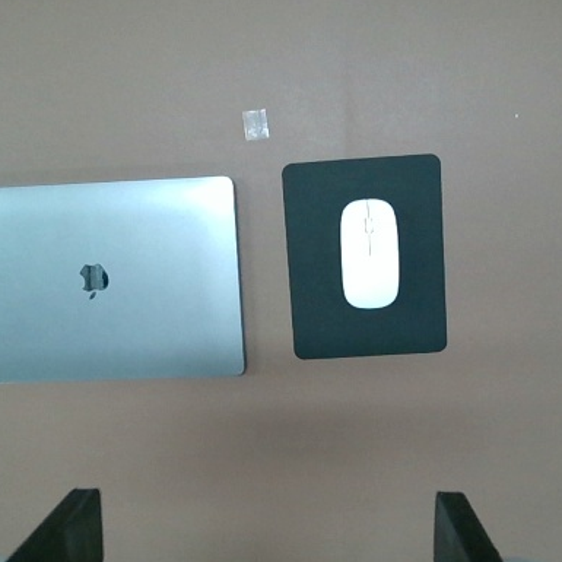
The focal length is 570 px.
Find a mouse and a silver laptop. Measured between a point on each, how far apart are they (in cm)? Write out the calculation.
Mouse: pixel (367, 222), depth ≈ 58.7 cm
Silver laptop: pixel (98, 281), depth ≈ 59.9 cm
Difference across the image ≈ 29.0 cm
Depth difference = 59.9 − 58.7 = 1.2 cm
Total distance = √(difference across the image² + depth difference²) = √(29.0² + 1.2²) = 29.0 cm
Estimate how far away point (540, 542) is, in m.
0.63
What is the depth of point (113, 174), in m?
0.59
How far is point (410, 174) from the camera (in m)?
0.58
